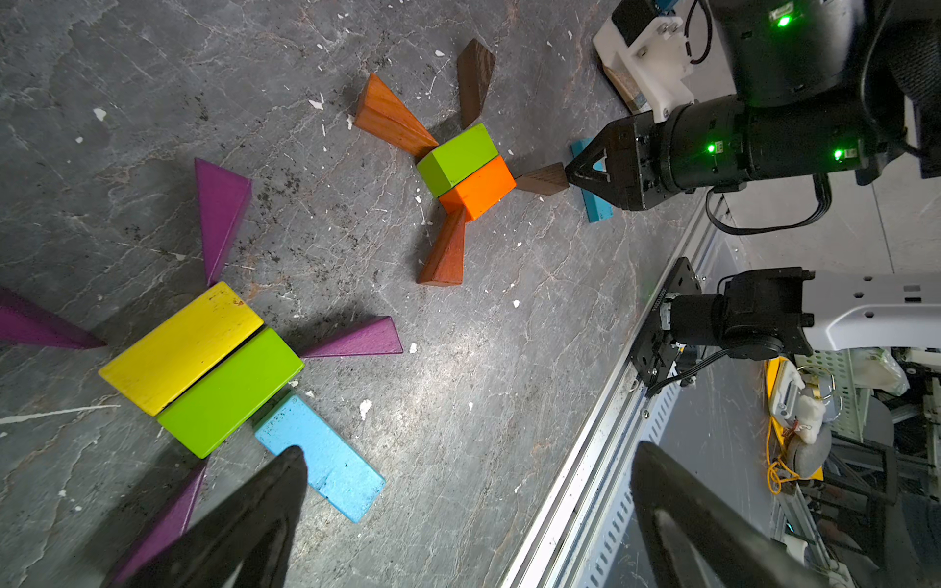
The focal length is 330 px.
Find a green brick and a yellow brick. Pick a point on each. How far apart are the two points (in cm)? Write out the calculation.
Green brick: at (217, 405), depth ≈ 16.6 cm
Yellow brick: at (164, 362), depth ≈ 15.6 cm
Offset across the image ≈ 2.9 cm
Depth offset = 16.6 - 15.6 = 1.0 cm
Total distance = √(offset across the image² + depth offset²) = √(2.9² + 1.0²) = 3.1 cm
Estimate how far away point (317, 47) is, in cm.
23.6
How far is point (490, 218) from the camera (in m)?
0.309
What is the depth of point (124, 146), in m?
0.176
